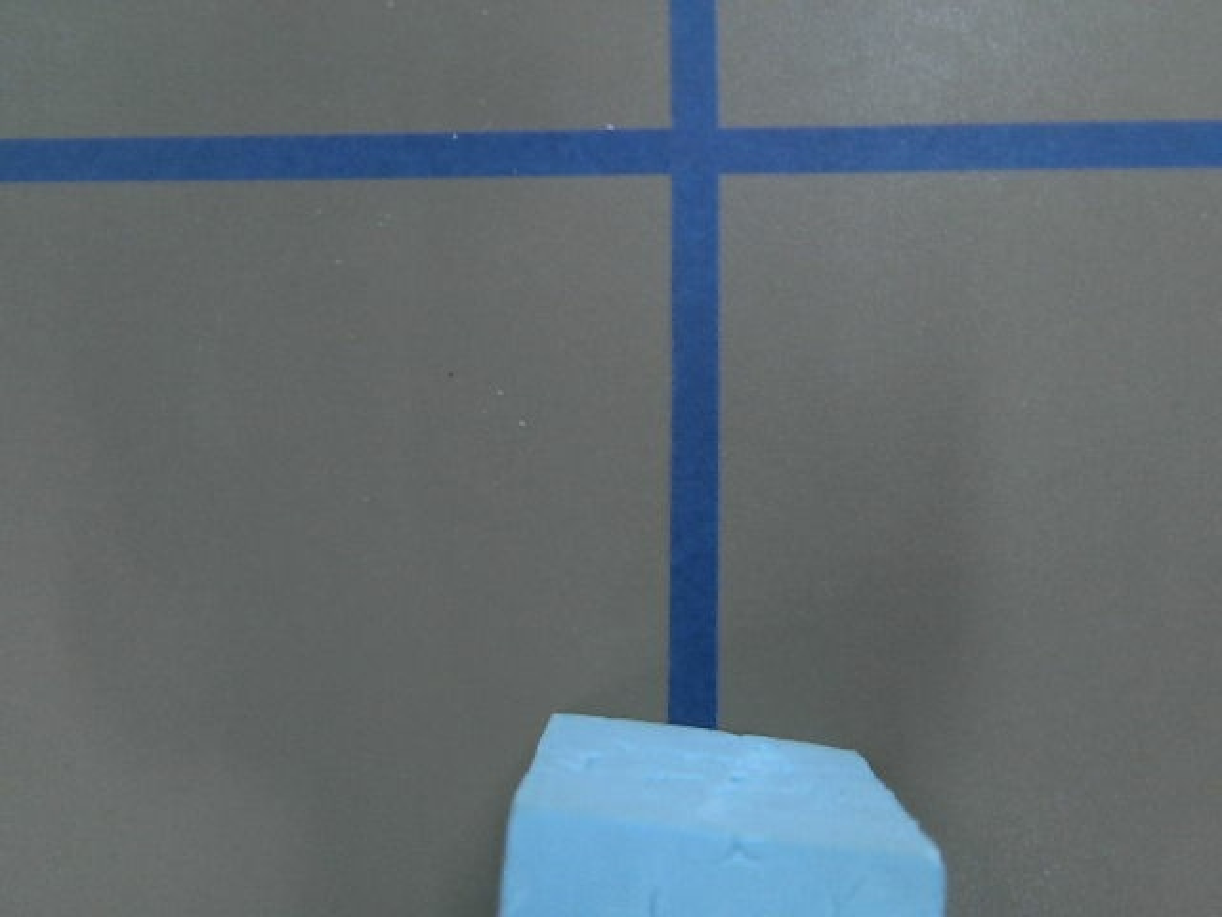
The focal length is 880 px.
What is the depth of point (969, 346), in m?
0.182
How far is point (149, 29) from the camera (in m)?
0.196
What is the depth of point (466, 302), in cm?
18.8
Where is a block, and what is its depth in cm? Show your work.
Position in the image: (638, 820)
Edge pixels: (510, 815), (907, 815)
Span in pixels = 907 − 510 = 397 px
Actual span ≈ 5.8 cm
Depth = focal length × actual span / span in pixels = 880 × 5.8 / 397 = 12.9 cm
